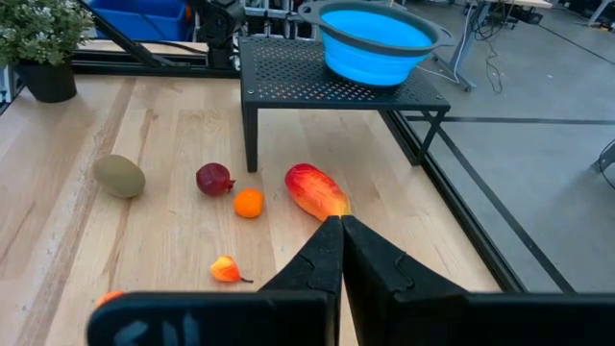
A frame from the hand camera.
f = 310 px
depth of the spot at (509, 95)
Use a full sentence. Measured from the camera, the spot at (509, 95) is 2.947 m away.
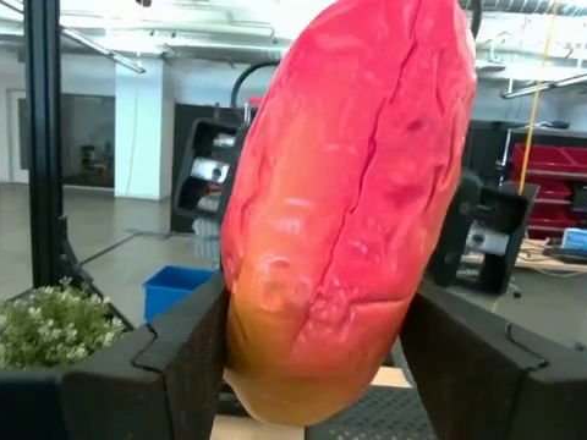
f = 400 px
depth of the spot at (1, 36)
Use a full sentence. Measured from the camera, the spot at (1, 36) is 4.404 m away.
